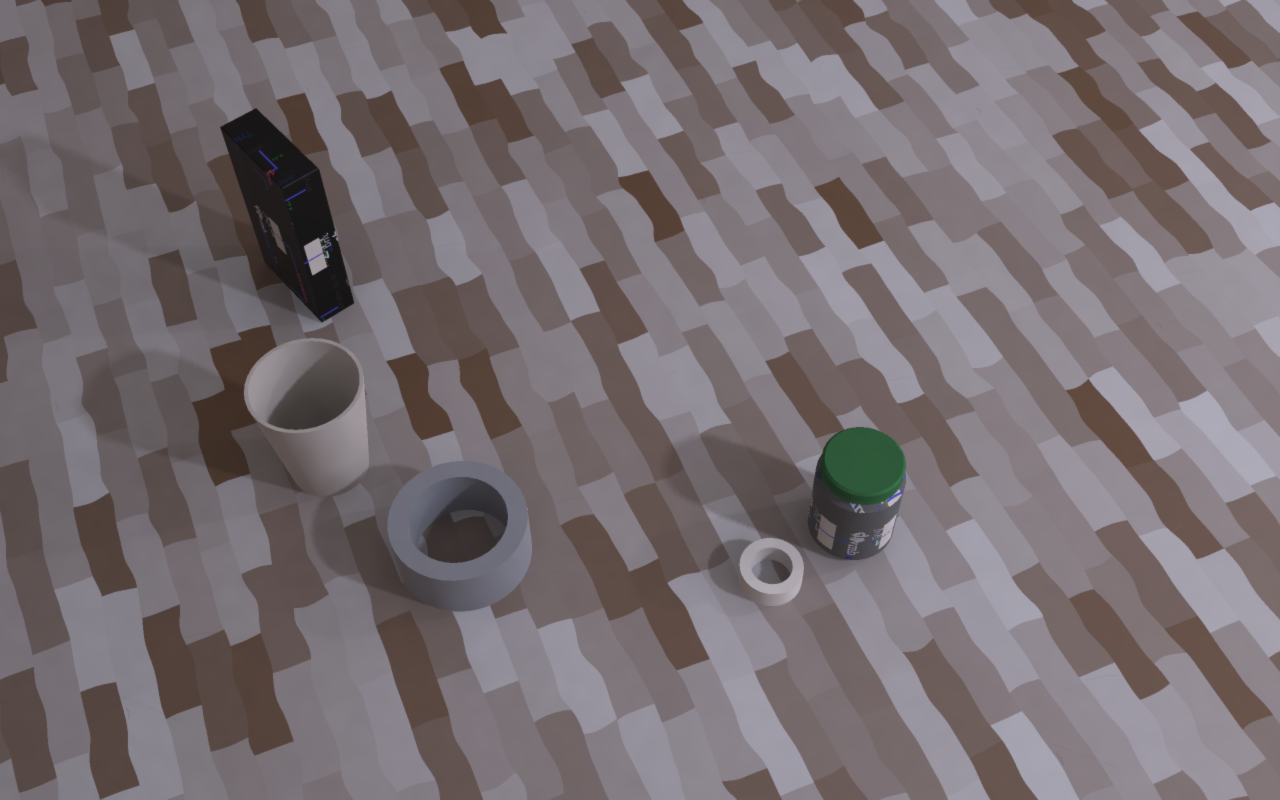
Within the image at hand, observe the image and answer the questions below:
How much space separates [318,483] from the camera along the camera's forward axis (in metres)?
1.115

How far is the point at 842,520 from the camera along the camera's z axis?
1052 mm

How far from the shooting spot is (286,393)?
1.119 metres

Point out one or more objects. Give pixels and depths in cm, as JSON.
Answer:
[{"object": "jar", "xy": [857, 493], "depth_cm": 102.4}, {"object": "box", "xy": [289, 213], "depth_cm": 113.2}]

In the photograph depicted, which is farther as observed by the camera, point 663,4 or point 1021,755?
point 663,4

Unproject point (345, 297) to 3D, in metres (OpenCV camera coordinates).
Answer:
(-0.259, -0.090, 1.243)

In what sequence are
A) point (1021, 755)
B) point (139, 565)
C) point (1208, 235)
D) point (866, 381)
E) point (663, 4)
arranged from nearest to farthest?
point (1021, 755) < point (139, 565) < point (866, 381) < point (1208, 235) < point (663, 4)

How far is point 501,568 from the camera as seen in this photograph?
1048 millimetres

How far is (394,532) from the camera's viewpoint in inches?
41.78

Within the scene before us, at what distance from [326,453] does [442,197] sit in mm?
350

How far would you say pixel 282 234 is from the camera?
1.184 m

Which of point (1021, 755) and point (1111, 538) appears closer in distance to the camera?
point (1021, 755)

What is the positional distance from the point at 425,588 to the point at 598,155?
50.2cm

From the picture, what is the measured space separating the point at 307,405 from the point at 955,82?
72.7 centimetres

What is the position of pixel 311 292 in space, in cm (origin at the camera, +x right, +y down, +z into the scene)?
(-28.2, -9.2, 121.4)

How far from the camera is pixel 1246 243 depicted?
1292mm

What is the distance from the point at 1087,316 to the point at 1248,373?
0.140m

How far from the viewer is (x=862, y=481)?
3.378ft
